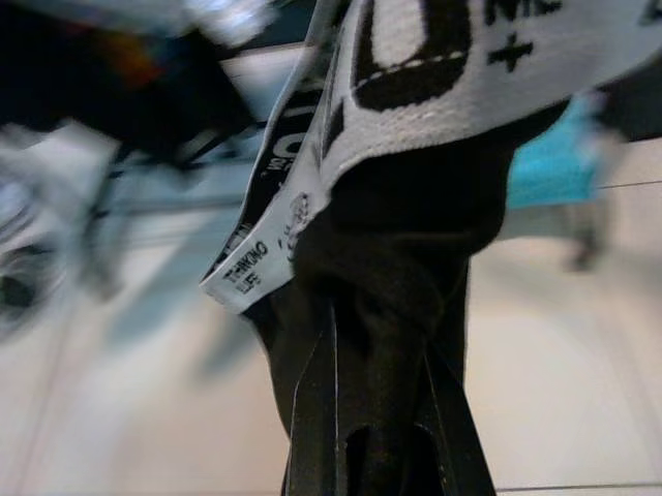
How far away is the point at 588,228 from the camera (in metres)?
0.875

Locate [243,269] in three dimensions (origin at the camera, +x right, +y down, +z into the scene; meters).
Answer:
(-0.032, 0.009, 0.152)

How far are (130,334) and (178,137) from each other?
41.1cm

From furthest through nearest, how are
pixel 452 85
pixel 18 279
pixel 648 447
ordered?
pixel 18 279
pixel 648 447
pixel 452 85

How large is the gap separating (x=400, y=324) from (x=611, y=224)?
0.990 metres

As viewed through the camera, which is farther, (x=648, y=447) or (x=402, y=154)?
(x=648, y=447)

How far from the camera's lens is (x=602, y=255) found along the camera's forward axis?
838 millimetres

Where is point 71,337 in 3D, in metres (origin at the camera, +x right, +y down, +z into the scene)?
(-0.535, 0.195, 0.863)

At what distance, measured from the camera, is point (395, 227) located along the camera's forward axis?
75 mm

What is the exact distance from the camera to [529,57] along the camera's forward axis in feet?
0.207

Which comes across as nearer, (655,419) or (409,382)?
(409,382)

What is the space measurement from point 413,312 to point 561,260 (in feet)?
2.928

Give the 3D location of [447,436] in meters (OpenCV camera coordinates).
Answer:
(0.018, 0.029, 0.064)

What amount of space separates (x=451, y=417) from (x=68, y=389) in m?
0.951

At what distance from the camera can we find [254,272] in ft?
0.499

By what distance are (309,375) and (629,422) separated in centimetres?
82.3

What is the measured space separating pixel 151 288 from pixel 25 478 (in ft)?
1.289

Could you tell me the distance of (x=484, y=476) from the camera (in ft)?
0.199

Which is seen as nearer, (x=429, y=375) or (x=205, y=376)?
(x=429, y=375)

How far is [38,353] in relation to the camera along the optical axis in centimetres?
85.2

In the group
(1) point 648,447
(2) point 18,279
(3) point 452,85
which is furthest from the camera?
(2) point 18,279

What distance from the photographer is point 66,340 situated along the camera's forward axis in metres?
0.860

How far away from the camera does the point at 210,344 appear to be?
826mm
